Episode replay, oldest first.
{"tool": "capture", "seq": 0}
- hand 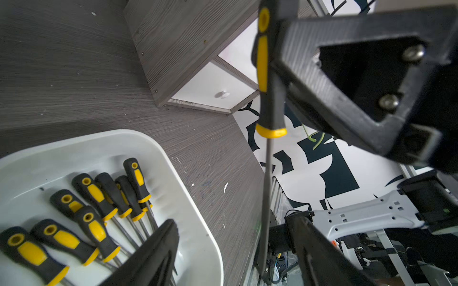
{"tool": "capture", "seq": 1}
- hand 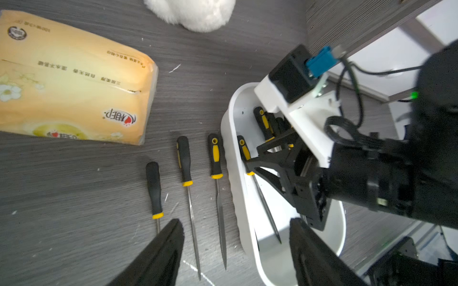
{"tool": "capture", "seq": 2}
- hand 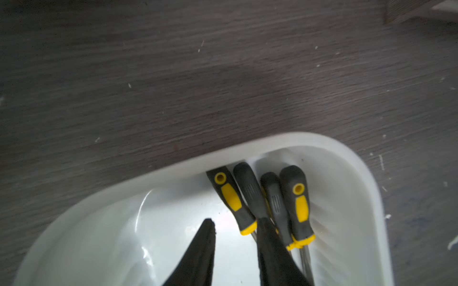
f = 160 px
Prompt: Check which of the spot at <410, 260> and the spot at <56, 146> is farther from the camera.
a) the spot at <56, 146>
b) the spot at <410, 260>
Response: b) the spot at <410, 260>

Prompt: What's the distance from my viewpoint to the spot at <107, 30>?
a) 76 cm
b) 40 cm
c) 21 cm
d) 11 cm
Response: d) 11 cm

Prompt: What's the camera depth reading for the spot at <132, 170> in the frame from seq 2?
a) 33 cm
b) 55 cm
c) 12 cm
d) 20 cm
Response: c) 12 cm

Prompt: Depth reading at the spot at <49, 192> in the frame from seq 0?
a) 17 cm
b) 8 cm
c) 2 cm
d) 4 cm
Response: a) 17 cm

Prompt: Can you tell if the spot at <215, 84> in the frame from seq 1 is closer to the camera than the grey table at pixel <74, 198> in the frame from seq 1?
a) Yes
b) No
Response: b) No

